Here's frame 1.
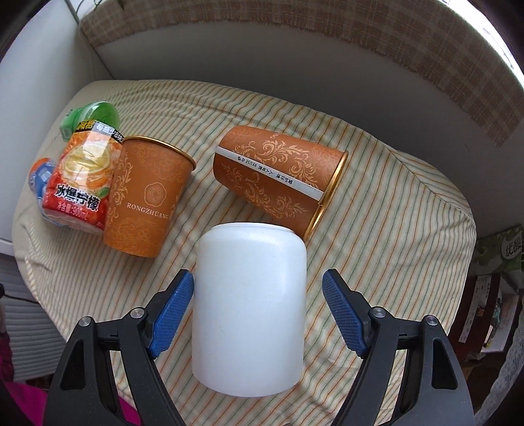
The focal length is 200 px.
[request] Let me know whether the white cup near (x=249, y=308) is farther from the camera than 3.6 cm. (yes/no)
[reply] Yes
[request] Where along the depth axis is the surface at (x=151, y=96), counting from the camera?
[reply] Approximately 22.2 cm
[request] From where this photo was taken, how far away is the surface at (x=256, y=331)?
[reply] Approximately 8.6 cm
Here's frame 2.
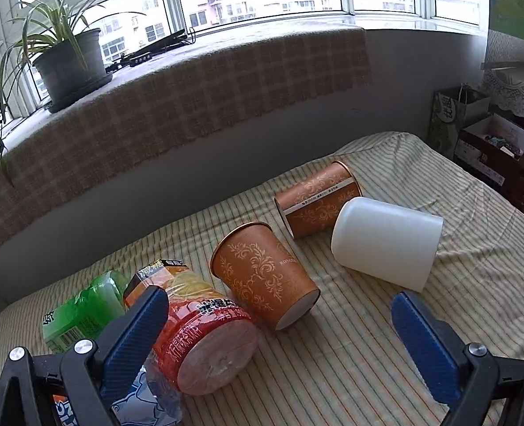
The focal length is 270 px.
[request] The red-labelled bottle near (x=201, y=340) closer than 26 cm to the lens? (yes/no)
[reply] Yes
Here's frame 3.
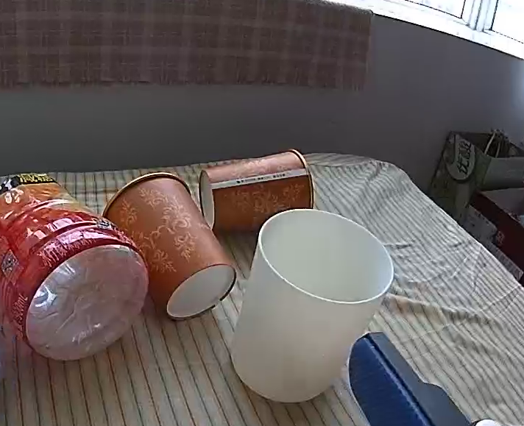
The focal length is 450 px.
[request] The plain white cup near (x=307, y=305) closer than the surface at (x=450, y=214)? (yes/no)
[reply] Yes
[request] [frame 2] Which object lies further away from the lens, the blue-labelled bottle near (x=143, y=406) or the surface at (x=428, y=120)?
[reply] The surface at (x=428, y=120)
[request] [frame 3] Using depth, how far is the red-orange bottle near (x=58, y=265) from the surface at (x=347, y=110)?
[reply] Approximately 56.9 cm
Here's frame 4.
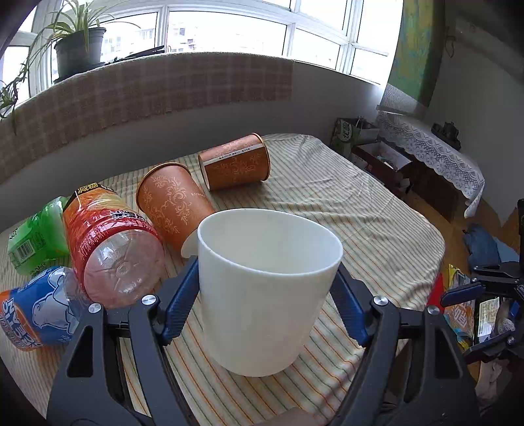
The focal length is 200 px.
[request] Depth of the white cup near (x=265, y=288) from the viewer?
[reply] Approximately 7.0 cm
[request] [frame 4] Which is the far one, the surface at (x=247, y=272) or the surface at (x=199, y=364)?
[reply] The surface at (x=199, y=364)
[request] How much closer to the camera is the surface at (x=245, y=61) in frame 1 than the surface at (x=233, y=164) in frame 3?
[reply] 14.6 cm
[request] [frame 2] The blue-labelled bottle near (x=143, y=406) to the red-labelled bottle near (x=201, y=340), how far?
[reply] Approximately 7.2 cm
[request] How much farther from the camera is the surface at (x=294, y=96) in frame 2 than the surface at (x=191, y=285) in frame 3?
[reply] 18.2 cm
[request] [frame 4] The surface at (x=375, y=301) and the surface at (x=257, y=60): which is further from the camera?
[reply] The surface at (x=257, y=60)
